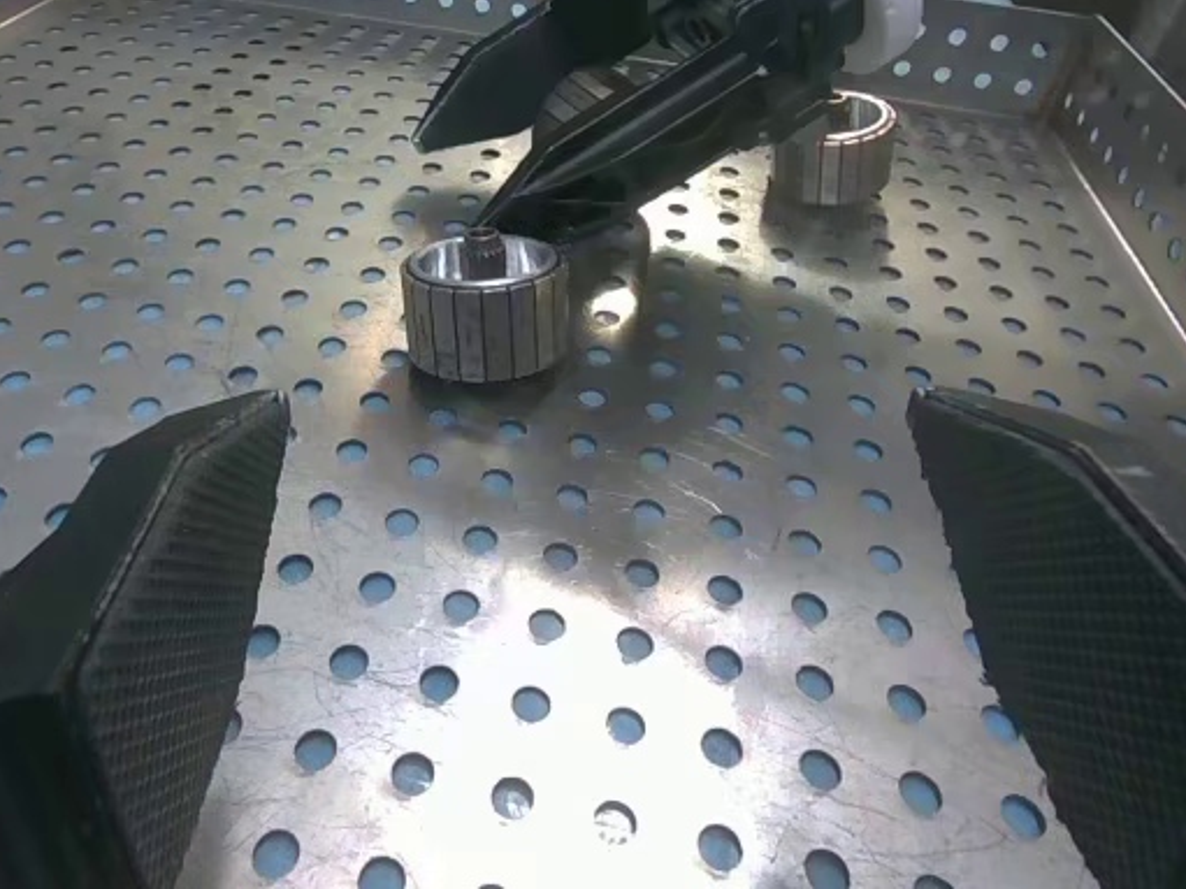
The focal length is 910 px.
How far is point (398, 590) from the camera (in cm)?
15.7
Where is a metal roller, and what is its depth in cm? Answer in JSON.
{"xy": [486, 291], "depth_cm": 18.6}
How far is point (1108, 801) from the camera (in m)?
0.07
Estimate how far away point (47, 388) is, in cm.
18.9
